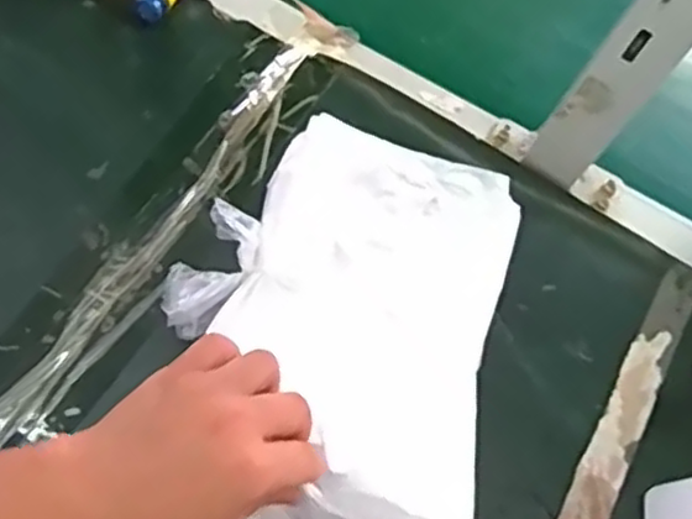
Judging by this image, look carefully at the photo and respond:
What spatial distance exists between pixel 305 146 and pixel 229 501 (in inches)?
9.34

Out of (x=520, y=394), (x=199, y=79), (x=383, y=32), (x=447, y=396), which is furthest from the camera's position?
(x=383, y=32)

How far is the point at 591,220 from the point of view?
592 millimetres

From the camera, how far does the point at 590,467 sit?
1.684 ft

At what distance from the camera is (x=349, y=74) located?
59.5cm

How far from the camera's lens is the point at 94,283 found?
49.6cm

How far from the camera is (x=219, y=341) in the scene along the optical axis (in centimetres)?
39.6

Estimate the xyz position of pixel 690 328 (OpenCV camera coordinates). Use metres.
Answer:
(0.228, 0.046, 0.572)

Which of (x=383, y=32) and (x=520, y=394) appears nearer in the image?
(x=520, y=394)

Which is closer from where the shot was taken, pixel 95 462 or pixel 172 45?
pixel 95 462

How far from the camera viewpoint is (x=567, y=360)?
54.2 cm

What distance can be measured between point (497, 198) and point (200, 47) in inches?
10.07

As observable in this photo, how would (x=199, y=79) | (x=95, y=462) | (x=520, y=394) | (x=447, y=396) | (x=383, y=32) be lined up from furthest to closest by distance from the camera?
(x=383, y=32) > (x=199, y=79) > (x=520, y=394) > (x=447, y=396) > (x=95, y=462)

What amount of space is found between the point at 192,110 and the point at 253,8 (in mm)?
118

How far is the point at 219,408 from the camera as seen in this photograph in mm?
358

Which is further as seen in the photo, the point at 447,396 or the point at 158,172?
the point at 158,172

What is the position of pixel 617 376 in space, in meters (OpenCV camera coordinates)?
(0.172, 0.075, 0.544)

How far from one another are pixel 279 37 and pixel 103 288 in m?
0.254

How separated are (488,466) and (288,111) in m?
0.275

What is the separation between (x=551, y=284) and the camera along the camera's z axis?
56.1cm

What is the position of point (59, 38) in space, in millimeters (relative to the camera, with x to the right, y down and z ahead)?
(-223, -172, 592)

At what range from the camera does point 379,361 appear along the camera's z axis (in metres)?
0.464

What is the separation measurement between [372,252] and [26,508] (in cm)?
23.5
